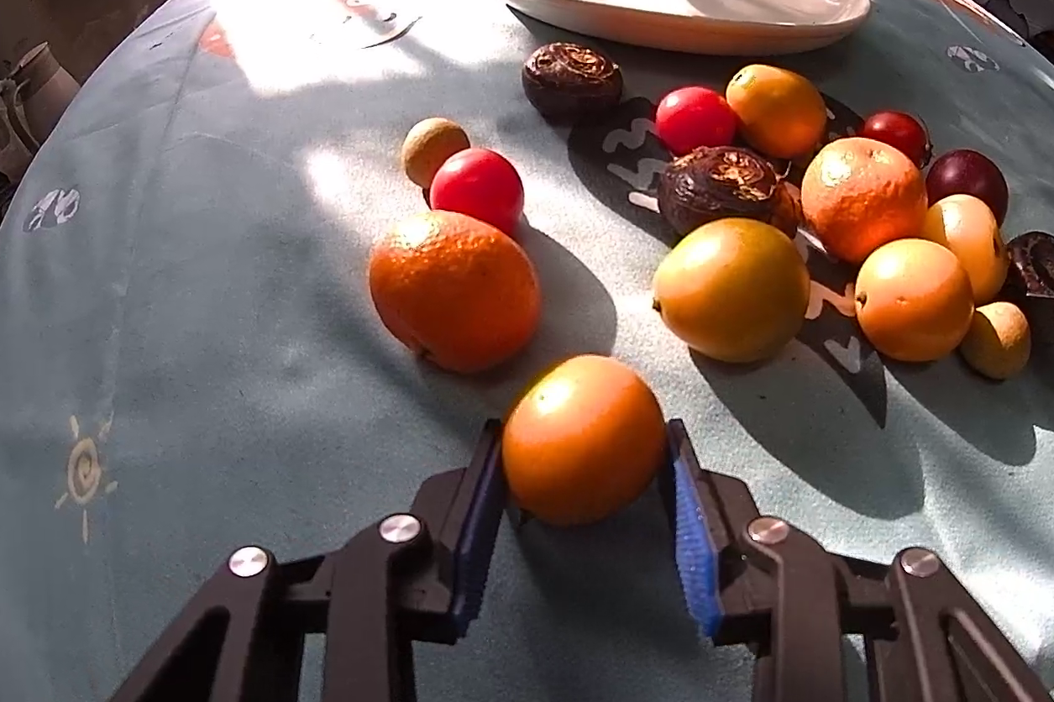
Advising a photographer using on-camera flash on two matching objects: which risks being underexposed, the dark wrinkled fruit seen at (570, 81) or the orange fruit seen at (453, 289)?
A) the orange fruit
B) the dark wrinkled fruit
B)
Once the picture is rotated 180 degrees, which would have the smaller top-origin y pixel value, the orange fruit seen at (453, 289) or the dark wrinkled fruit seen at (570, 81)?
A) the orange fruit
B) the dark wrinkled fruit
A)
